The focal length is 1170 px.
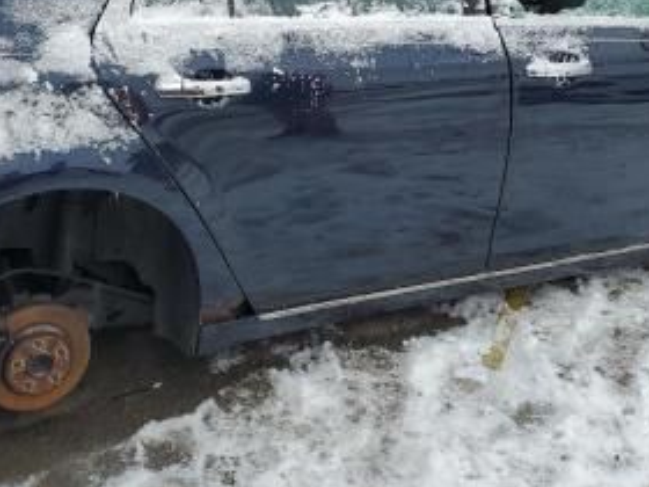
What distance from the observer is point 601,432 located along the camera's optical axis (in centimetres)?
336

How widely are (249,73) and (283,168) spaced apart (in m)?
0.28

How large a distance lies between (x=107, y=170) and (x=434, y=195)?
3.37 ft

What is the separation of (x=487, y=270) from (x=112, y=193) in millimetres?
1278

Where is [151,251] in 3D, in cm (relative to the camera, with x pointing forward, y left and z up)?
(324, 48, -2)

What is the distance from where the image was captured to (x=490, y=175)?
3.46 metres

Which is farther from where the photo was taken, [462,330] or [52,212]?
[462,330]

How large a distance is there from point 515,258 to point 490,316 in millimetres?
298

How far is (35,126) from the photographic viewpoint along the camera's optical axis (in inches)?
107

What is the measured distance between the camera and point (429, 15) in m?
3.31

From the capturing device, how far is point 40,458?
10.2 feet

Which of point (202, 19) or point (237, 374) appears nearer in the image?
point (202, 19)

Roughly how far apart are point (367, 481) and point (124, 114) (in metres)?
1.13

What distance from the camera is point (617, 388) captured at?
141 inches

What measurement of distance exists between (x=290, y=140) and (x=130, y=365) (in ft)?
3.06

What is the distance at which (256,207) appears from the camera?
122 inches

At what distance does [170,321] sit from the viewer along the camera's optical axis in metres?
3.34

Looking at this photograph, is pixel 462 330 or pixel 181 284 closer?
pixel 181 284

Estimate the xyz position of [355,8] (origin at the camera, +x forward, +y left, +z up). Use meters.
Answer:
(3.20, -0.09, 0.65)

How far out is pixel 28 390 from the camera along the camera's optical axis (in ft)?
10.4

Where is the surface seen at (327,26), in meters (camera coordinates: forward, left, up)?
(3.14, -0.01, 0.59)
